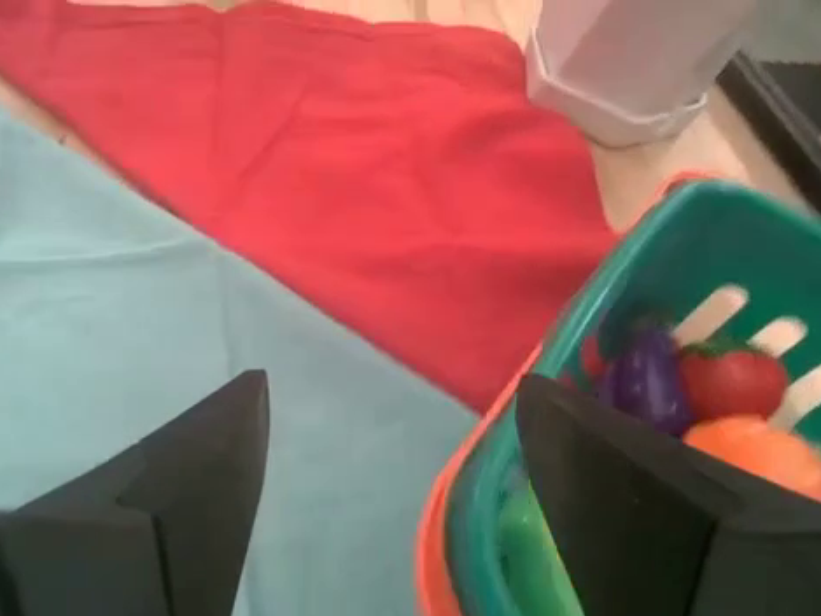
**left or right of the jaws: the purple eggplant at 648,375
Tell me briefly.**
Relative to the gripper, the purple eggplant at 648,375 is on the right.

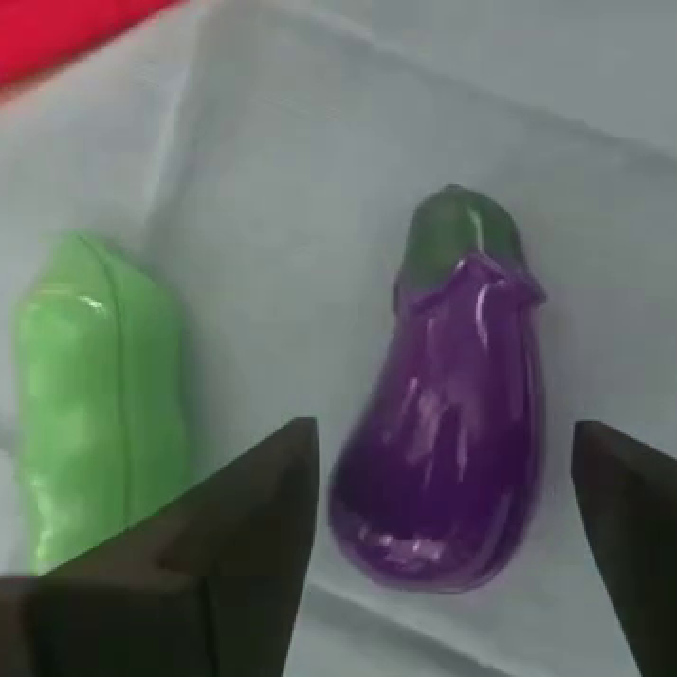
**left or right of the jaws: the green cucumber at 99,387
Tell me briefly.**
Relative to the gripper, the green cucumber at 99,387 is on the left.

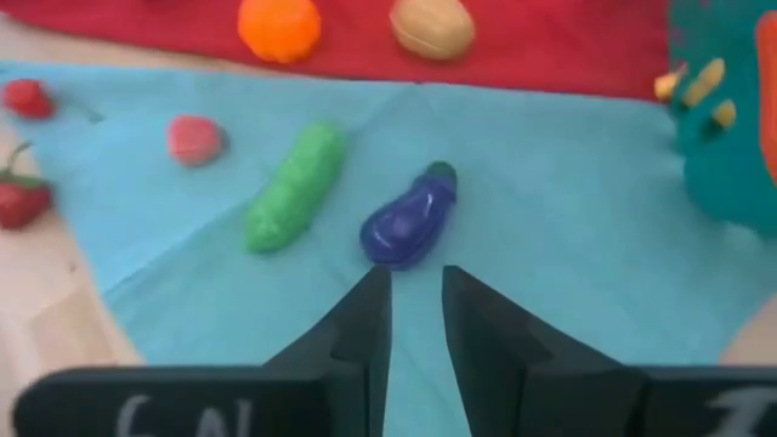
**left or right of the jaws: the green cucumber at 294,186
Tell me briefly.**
Relative to the gripper, the green cucumber at 294,186 is on the left.

